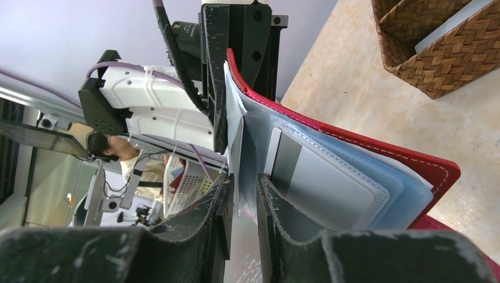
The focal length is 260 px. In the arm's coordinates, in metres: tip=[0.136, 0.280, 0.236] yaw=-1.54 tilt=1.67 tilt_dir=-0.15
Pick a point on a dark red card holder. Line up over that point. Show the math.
Dark red card holder: pixel (438, 170)
Going straight down, the gripper lands at: (475, 266)
Offset right in the picture ≈ 0.072 m, ignoring height (the point only appears left of the landing spot because of the viewpoint)
Offset up in the picture ≈ -0.035 m, ignoring height (the point only appears above the landing spot because of the viewpoint)
Picture right, in the arm's axes = (cos(yaw), sin(yaw)) = (cos(-1.54), sin(-1.54)) = (0.031, -1.000)
Picture up, in the arm's axes = (-sin(yaw), cos(yaw)) = (1.000, 0.031)
Move = offset right × picture right + offset up × picture up = 0.072 × (0.031, -1.000) + (-0.035) × (1.000, 0.031) = (-0.033, -0.073) m
Goal = tip + move = (0.136, 0.280) + (-0.033, -0.073) = (0.103, 0.207) m
Length of the move = √((-0.033)² + (-0.073)²) = 0.080 m
Already lined up (within 0.02 m)? 0.080 ≥ 0.02, so no
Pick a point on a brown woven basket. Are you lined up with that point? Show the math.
Brown woven basket: pixel (460, 57)
Going straight down, the gripper lands at: (475, 266)
Offset right in the picture ≈ 0.121 m, ignoring height (the point only appears left of the landing spot because of the viewpoint)
Offset up in the picture ≈ 0.140 m
Picture right, in the arm's axes = (cos(yaw), sin(yaw)) = (cos(-1.54), sin(-1.54)) = (0.031, -1.000)
Picture up, in the arm's axes = (-sin(yaw), cos(yaw)) = (1.000, 0.031)
Move = offset right × picture right + offset up × picture up = 0.121 × (0.031, -1.000) + 0.140 × (1.000, 0.031) = (0.144, -0.117) m
Goal = tip + move = (0.136, 0.280) + (0.144, -0.117) = (0.280, 0.163) m
Length of the move = √(0.144² + (-0.117)²) = 0.186 m
Lined up (within 0.02 m)? 0.186 ≥ 0.02, so no
